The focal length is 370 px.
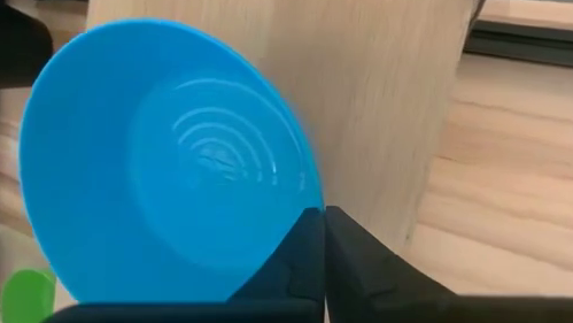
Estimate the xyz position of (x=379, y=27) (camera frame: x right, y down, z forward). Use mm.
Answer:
(38, -54, 149)

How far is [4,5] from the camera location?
0.377 metres

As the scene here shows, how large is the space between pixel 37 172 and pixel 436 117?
0.157 meters

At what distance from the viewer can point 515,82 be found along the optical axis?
257mm

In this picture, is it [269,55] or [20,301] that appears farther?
[20,301]

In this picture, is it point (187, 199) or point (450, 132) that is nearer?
point (187, 199)

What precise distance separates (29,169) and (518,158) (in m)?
0.287

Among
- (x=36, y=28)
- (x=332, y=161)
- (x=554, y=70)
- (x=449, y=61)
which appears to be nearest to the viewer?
(x=449, y=61)

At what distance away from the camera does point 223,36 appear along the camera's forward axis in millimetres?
177

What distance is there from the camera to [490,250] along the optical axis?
270mm

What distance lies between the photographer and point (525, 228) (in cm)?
26.1

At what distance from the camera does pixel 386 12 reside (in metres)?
0.148

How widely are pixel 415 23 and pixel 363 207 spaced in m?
0.077

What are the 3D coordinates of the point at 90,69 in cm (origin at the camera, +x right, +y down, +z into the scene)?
(-7.1, -3.3, 13.4)

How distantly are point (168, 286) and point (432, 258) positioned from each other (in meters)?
0.209

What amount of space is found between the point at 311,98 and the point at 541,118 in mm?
187

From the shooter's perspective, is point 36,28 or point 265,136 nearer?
point 265,136

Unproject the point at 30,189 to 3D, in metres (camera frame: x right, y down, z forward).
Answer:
(-0.098, 0.011, 0.141)

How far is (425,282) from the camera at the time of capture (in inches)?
2.54

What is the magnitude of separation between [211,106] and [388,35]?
0.251 ft

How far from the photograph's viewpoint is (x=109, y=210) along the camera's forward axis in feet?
0.531

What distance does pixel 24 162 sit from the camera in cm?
13.9

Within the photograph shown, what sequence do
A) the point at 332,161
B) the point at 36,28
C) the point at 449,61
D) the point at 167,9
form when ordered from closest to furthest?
1. the point at 449,61
2. the point at 332,161
3. the point at 167,9
4. the point at 36,28
